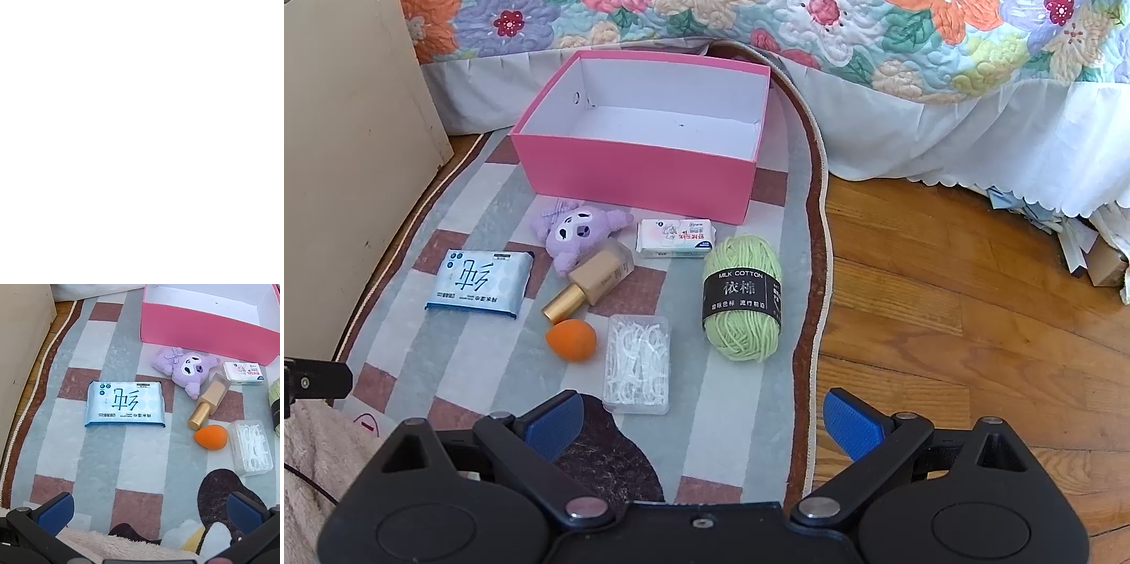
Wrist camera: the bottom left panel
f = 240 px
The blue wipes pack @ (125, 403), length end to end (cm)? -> 11.7 centimeters
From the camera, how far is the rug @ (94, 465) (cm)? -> 32.2 centimeters
